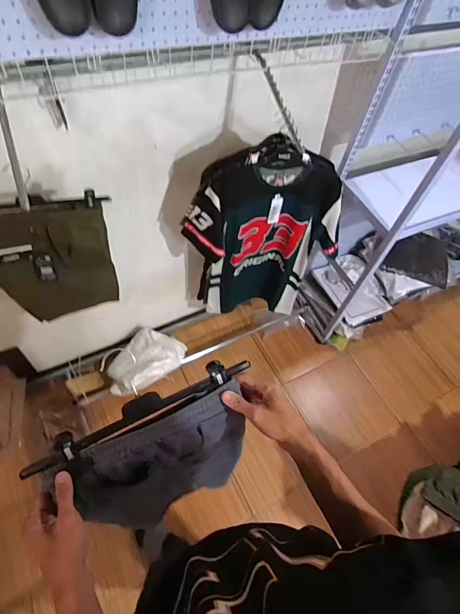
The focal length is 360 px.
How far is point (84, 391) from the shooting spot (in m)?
1.525

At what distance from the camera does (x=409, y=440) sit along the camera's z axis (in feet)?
5.500

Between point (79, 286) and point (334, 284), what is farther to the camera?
point (334, 284)

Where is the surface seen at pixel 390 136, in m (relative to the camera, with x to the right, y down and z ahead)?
(0.562, -0.595, 1.270)

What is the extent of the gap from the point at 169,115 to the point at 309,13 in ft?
1.461

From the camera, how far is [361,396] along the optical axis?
172.9 cm

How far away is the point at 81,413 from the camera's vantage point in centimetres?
150.0

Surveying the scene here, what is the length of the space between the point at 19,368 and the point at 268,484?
1.093 m

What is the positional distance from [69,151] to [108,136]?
0.117 meters

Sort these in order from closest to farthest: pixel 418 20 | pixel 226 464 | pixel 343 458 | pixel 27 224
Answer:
pixel 226 464
pixel 27 224
pixel 418 20
pixel 343 458

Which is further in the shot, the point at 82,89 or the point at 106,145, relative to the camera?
the point at 106,145

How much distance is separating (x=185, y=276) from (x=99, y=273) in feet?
1.897

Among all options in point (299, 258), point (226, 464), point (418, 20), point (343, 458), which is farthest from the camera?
point (343, 458)

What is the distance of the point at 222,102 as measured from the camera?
113.7 cm

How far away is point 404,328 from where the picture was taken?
6.190 ft

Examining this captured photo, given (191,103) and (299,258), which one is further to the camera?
(299,258)

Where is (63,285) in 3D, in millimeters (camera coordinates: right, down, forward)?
(-479, -63, 1044)

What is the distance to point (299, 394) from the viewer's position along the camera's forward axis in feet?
5.665

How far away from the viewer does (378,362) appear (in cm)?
181.7

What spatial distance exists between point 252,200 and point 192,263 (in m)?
0.498

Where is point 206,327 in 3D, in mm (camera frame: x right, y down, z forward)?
(-119, 107, 1864)

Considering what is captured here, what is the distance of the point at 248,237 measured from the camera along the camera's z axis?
4.178 feet

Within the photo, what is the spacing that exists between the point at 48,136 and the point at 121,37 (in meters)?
0.368
